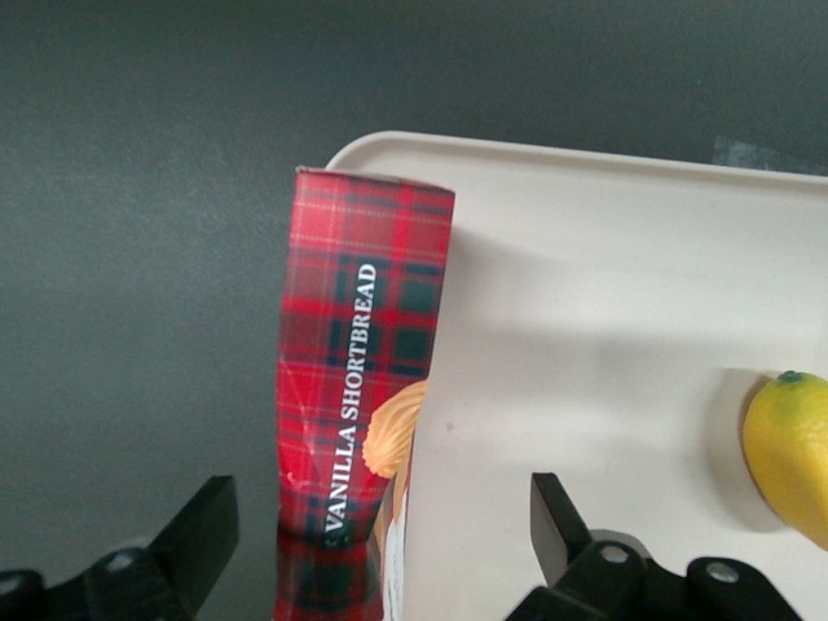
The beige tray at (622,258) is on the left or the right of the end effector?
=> right
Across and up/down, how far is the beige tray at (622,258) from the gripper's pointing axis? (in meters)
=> 0.109 m right / 0.067 m up
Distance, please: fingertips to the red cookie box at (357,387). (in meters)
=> 0.052 m
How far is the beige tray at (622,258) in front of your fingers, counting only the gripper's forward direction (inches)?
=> 3.3 in
